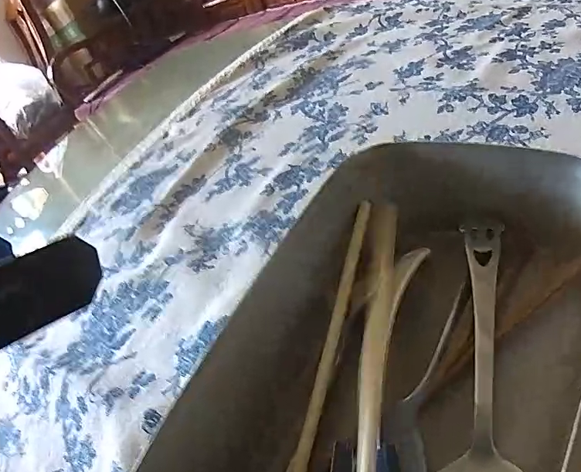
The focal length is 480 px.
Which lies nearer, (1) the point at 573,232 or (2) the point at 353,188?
(1) the point at 573,232

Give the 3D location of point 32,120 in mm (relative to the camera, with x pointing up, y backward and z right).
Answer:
(498, -1635, -1005)

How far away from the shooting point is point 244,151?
0.404 metres

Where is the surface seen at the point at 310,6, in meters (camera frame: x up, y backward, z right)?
(0.691, -1.307, 0.034)

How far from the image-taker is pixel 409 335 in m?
0.194

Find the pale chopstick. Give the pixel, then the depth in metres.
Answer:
[374,378], 0.159 metres

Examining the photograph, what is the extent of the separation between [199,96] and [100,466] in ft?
1.527

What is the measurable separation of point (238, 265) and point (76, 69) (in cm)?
168.2

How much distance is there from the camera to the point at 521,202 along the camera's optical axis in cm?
19.4

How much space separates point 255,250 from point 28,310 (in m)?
0.194

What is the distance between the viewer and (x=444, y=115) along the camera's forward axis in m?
0.326

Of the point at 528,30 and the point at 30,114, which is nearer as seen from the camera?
the point at 528,30

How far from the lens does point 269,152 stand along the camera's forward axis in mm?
382

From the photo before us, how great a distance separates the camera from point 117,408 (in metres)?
0.238

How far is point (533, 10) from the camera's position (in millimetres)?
458

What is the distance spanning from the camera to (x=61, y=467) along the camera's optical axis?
8.89 inches

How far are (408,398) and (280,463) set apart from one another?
5.8 centimetres
